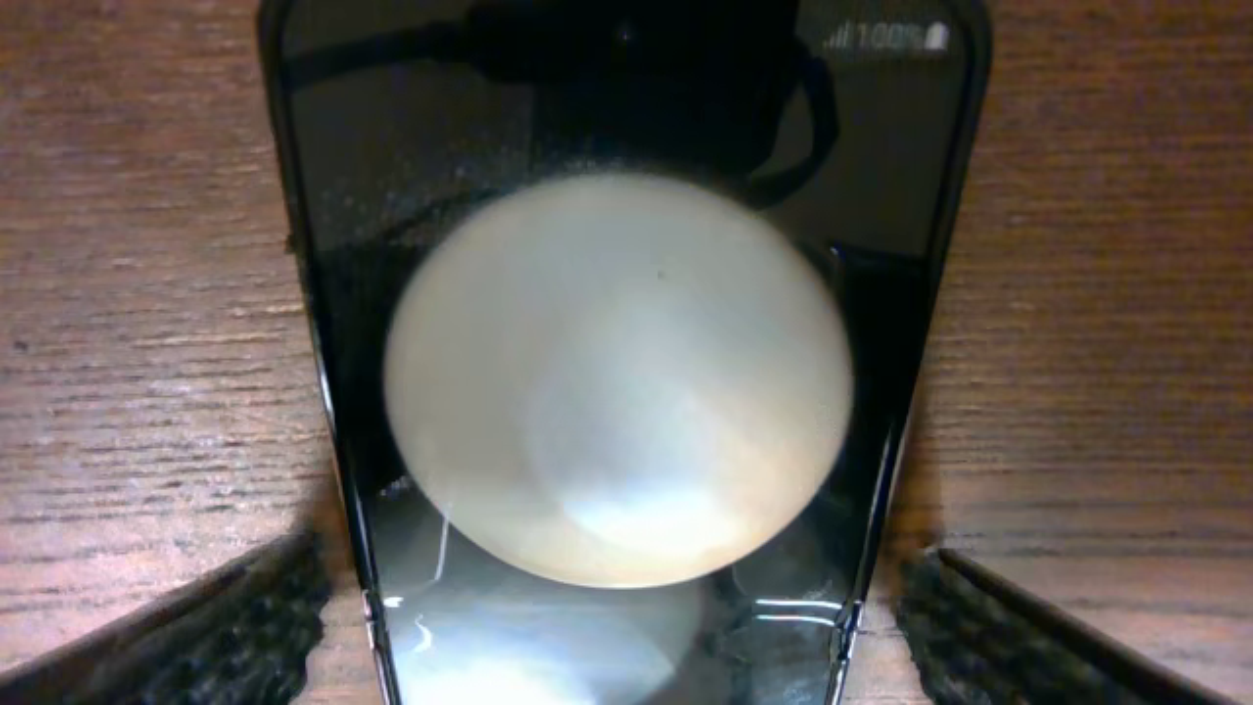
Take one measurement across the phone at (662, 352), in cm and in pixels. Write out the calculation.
Real size ≈ 7.6 cm
Edges: (318, 352), (921, 352)
Size in the image = 921 − 318 = 603 px
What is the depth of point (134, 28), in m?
0.069
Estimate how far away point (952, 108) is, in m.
0.069
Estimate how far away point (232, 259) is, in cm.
7.9
